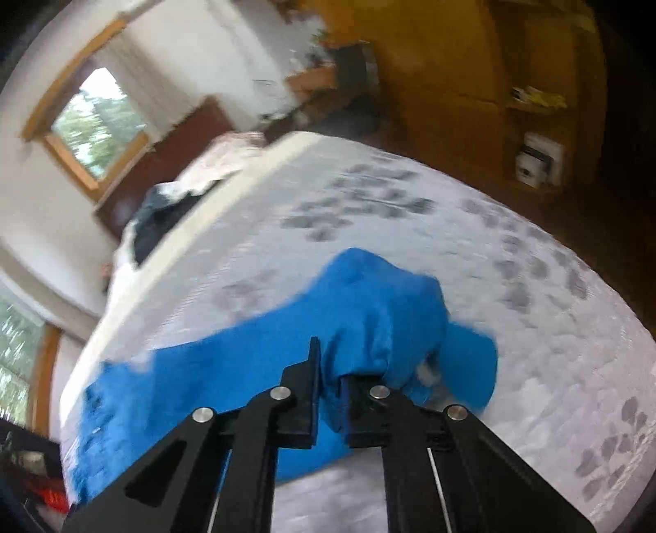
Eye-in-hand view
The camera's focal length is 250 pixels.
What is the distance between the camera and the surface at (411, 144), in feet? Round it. 4 feet
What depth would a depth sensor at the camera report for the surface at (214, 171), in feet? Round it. 6 feet
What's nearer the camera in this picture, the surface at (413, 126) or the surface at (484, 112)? The surface at (484, 112)
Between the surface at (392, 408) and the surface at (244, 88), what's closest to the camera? The surface at (392, 408)
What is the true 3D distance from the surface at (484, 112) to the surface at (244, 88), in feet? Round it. 8 feet
